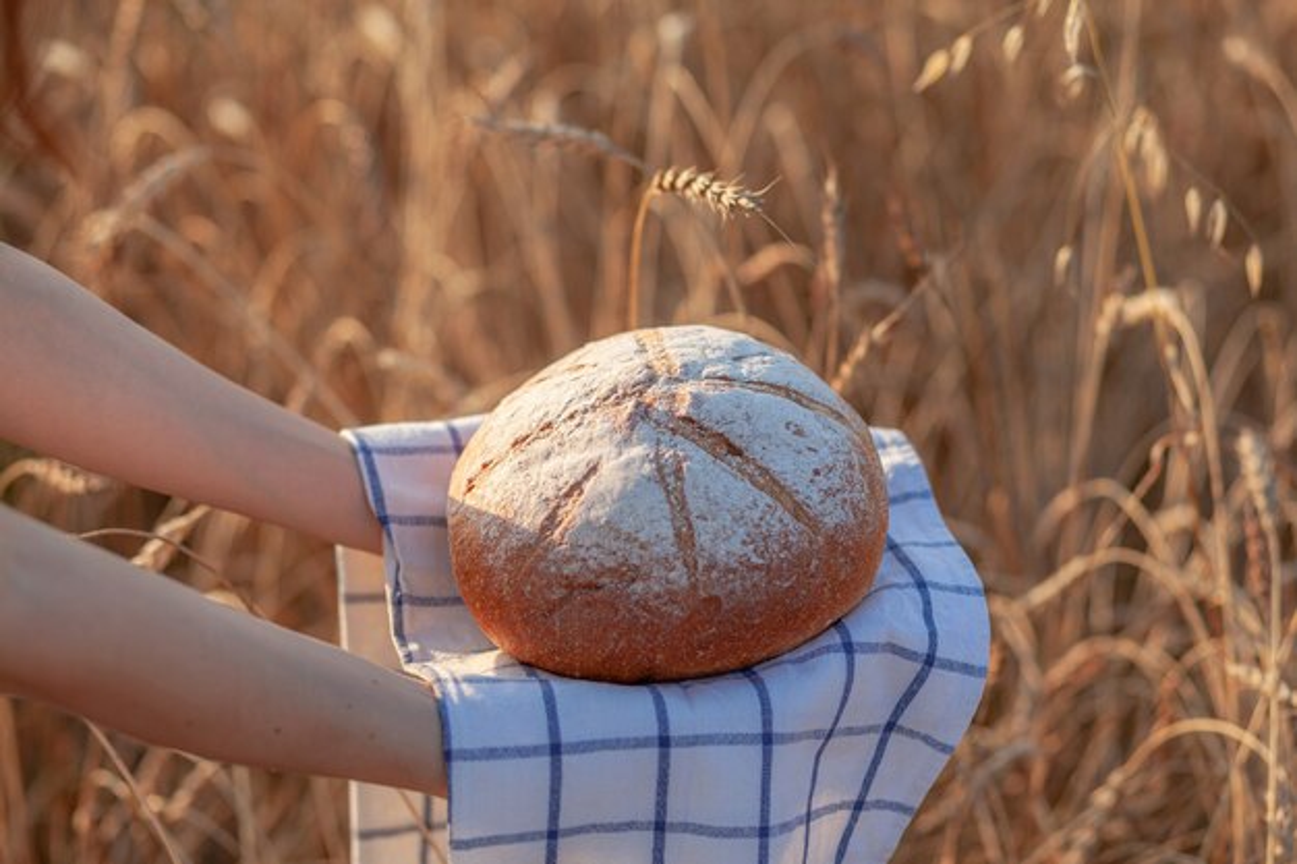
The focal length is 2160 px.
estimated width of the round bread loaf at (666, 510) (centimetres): 22.5
